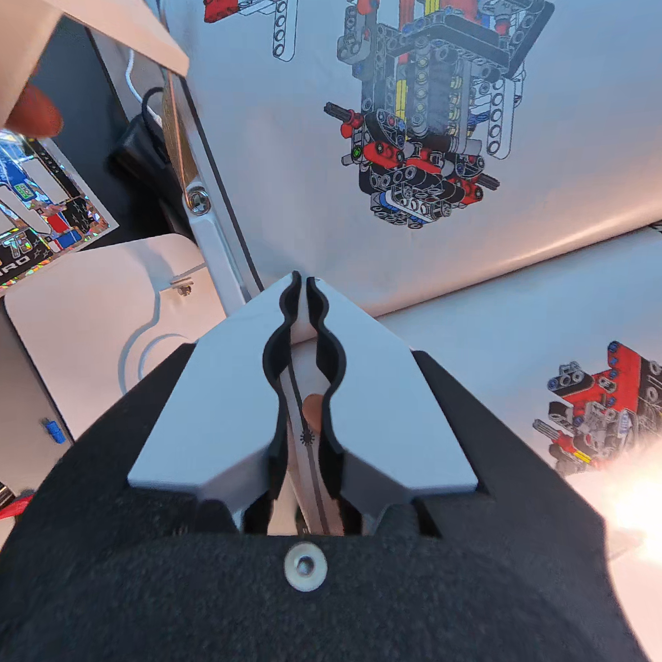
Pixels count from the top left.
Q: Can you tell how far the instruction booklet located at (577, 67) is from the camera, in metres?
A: 0.126 m
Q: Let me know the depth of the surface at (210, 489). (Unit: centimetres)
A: 6.4 cm
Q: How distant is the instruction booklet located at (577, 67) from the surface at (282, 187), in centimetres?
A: 11.0 cm
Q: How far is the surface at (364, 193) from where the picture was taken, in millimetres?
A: 135 mm
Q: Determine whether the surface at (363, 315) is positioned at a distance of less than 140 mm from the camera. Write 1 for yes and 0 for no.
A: 1
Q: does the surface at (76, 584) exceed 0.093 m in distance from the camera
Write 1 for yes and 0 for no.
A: 0
